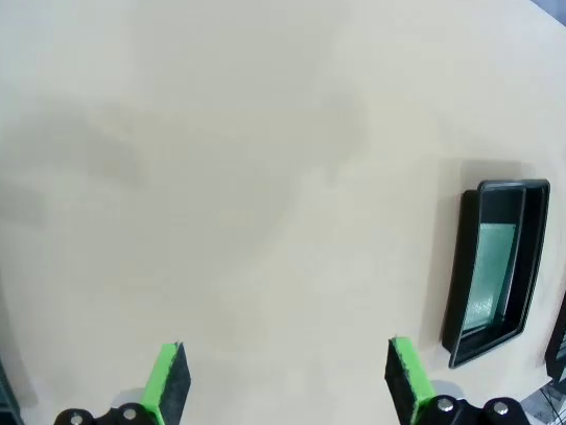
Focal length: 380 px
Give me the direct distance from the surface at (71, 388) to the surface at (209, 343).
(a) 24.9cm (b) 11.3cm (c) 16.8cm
b
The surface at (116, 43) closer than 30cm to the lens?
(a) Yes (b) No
a
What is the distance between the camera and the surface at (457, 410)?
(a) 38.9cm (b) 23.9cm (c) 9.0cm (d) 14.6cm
c
